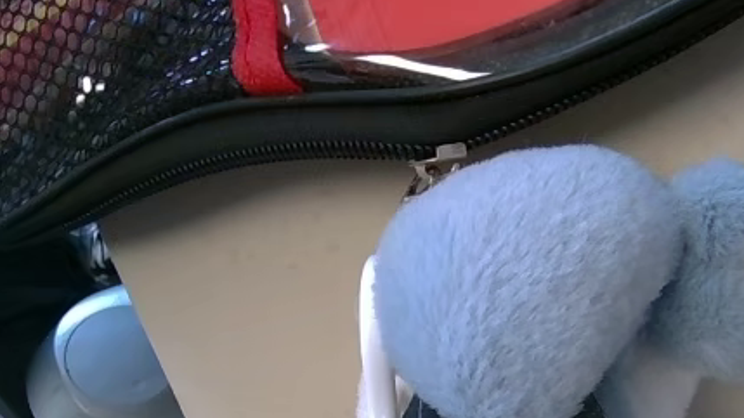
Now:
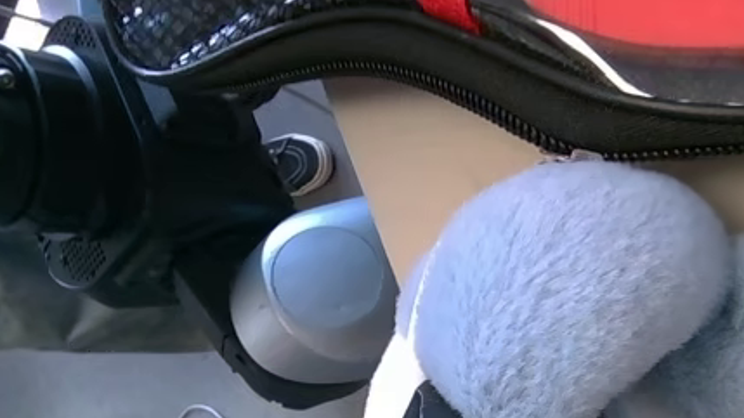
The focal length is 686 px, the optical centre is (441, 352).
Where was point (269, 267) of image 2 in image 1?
[62, 351]
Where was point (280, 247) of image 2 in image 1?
[71, 330]
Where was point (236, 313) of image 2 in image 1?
[33, 398]
